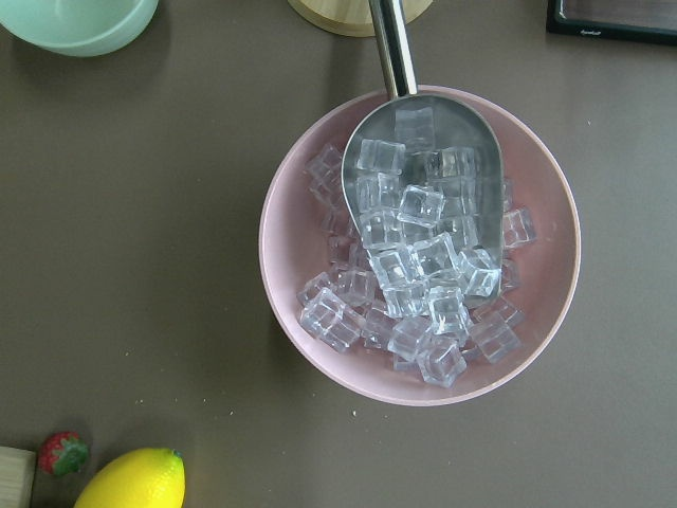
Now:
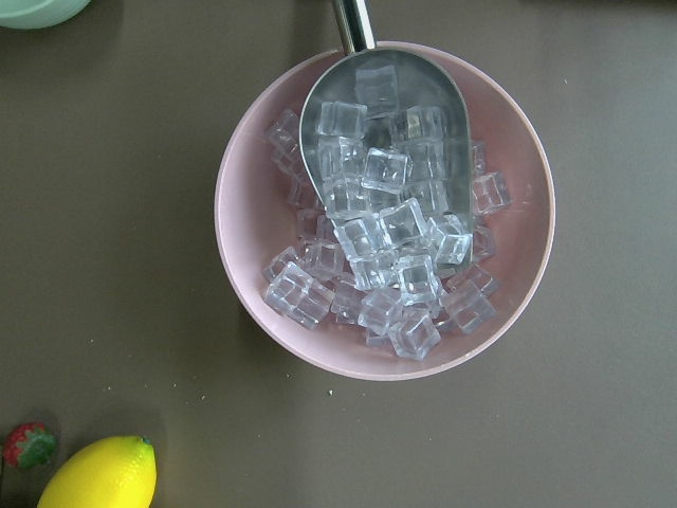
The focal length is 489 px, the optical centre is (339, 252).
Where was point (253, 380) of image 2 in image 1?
[280, 398]
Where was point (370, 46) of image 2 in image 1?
[413, 91]
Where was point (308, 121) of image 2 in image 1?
[349, 156]
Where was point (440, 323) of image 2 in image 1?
[465, 351]
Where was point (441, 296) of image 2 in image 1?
[468, 326]
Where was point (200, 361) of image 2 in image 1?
[230, 378]
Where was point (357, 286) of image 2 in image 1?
[388, 313]
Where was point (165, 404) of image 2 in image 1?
[194, 418]
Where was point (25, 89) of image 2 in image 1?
[74, 111]
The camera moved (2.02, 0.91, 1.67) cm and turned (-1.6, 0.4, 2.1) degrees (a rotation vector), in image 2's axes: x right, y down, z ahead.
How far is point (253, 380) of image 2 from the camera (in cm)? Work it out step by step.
Match in image 1: (280, 398)
Lens distortion: small
With the camera's turn undone = (280, 398) rotated by (1.6, -0.4, -2.1) degrees = (282, 385)
Shift in x = 282 − 253 = 29 px
Pixels from centre = 282 − 339 = -57 px
Depth = (focal length × move right − pixels from centre × move ahead) ÷ shift = (489 × 2.02 − (-57) × 1.67) ÷ 29 = (987.78 − (-95.19)) ÷ 29 = 1082.97 ÷ 29 = 37.3 cm
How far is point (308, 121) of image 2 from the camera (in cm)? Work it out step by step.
Match in image 1: (349, 156)
Lens distortion: small
With the camera's turn undone = (349, 156) rotated by (1.6, -0.4, -2.1) degrees = (342, 142)
Shift in x = 342 − 308 = 34 px
Pixels from centre = 342 − 339 = 3 px
Depth = (focal length × move right − pixels from centre × move ahead) ÷ shift = (489 × 2.02 − 3 × 1.67) ÷ 34 = (987.78 − 5.01) ÷ 34 = 982.77 ÷ 34 = 28.9 cm
